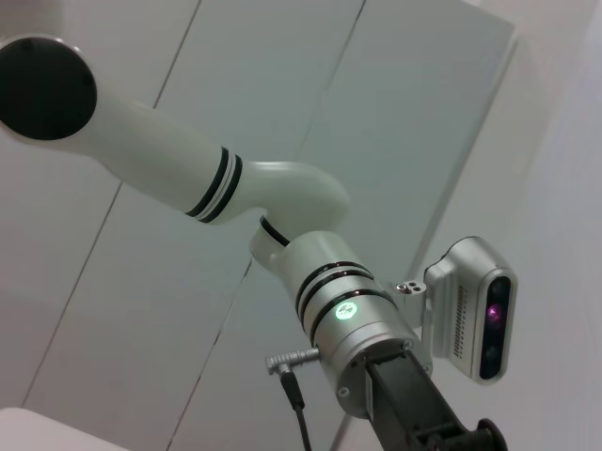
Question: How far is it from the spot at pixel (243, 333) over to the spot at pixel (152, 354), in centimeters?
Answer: 16.1 cm.

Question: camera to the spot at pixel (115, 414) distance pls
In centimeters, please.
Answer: 101.2 cm.

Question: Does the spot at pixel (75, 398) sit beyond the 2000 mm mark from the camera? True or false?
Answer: False.

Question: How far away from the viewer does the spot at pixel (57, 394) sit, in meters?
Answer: 0.994 m.

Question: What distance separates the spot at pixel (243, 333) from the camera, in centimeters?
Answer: 102.1 cm.

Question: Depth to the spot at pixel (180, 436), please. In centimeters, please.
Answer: 103.3 cm.

